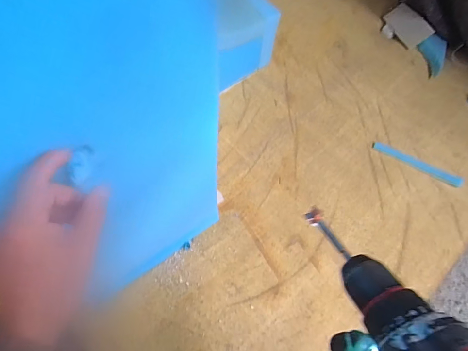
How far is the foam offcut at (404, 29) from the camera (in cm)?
107.7
